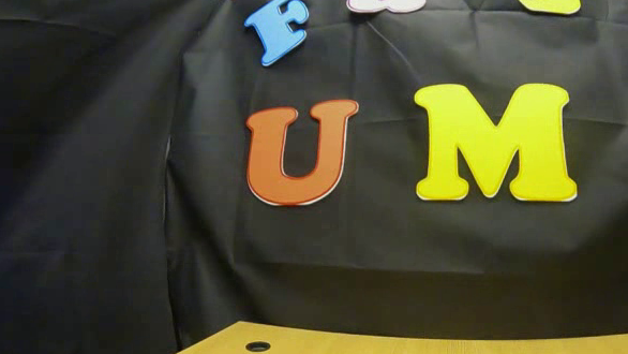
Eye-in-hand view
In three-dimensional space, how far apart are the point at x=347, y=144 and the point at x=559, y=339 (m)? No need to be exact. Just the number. 0.66
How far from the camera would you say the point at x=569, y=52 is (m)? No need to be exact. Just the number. 0.60
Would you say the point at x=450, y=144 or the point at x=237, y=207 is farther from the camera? point at x=237, y=207
